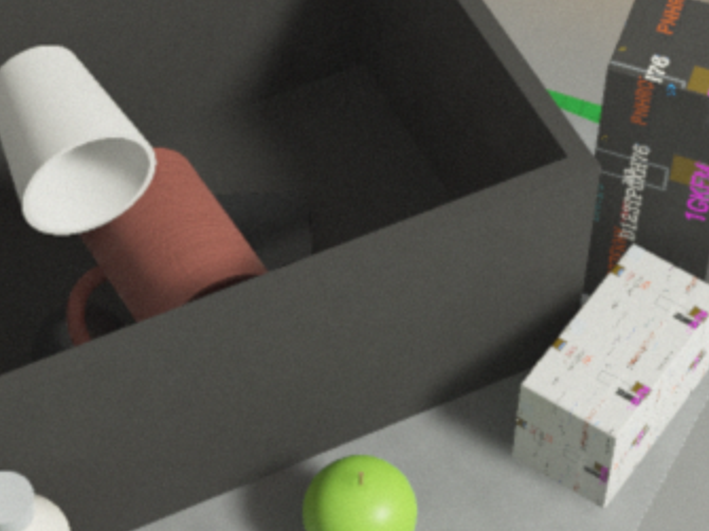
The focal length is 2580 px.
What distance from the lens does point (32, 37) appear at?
145.5 centimetres

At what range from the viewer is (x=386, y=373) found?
141.3 centimetres

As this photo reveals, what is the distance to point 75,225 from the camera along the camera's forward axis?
138.6cm

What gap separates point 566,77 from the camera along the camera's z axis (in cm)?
258.5

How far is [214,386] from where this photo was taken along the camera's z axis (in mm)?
1342

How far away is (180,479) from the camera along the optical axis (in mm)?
1396

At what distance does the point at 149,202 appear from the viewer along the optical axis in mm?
1390

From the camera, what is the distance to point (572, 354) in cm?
140.0
